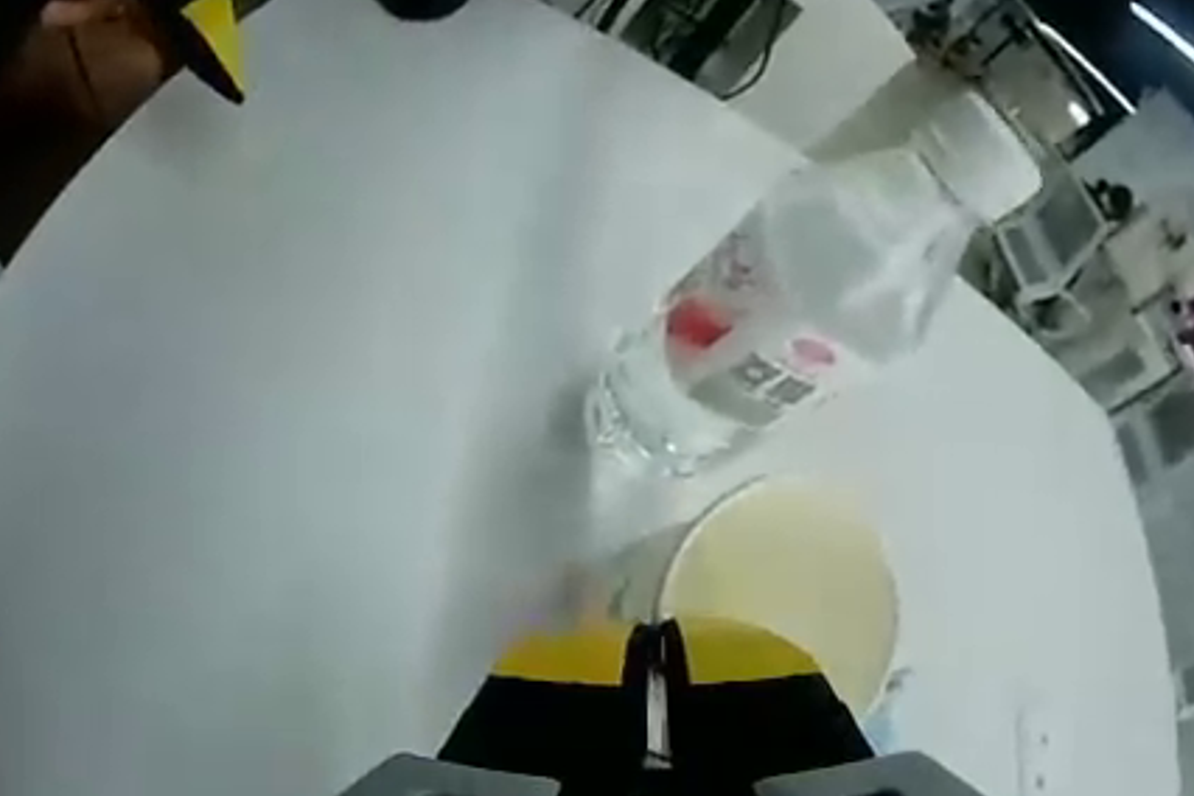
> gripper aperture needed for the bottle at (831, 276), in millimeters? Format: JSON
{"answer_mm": 57}
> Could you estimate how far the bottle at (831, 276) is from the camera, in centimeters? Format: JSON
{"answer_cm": 14.8}
